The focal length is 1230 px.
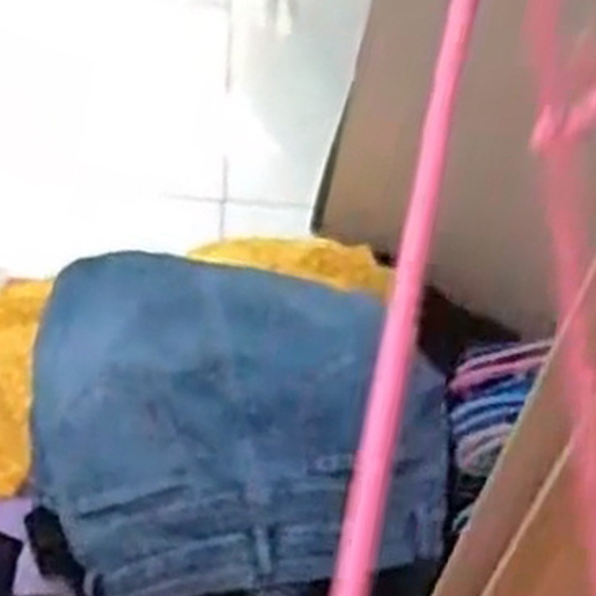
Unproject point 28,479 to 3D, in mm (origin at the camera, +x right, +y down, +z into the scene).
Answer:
(-263, 177, 1170)

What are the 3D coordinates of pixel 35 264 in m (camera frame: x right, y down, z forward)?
(-0.376, -0.048, 1.734)

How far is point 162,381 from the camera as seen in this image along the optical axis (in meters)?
1.167

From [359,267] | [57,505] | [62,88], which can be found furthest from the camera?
[62,88]

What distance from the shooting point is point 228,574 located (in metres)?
1.142

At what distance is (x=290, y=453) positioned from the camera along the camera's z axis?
3.742 ft

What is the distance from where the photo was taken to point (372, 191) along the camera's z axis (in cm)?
129.0

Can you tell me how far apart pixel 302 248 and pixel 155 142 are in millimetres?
700

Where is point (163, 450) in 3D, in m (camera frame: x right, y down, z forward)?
(-0.127, 0.143, 1.143)

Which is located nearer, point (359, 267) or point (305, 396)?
point (305, 396)

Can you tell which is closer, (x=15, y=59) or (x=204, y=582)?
(x=204, y=582)

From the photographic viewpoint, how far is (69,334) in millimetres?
1202

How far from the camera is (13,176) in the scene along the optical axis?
5.991 feet

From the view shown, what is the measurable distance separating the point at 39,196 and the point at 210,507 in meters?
0.814

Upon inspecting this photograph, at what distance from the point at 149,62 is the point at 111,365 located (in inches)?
39.81

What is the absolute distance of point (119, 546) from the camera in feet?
3.751

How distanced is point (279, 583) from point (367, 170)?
16.93 inches

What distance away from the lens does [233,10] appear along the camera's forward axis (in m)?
2.201

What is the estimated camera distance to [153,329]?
1184mm

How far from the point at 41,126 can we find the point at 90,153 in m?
0.093

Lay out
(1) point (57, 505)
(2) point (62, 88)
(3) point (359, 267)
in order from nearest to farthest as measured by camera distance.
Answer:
(1) point (57, 505)
(3) point (359, 267)
(2) point (62, 88)

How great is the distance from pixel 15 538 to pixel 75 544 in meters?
0.072
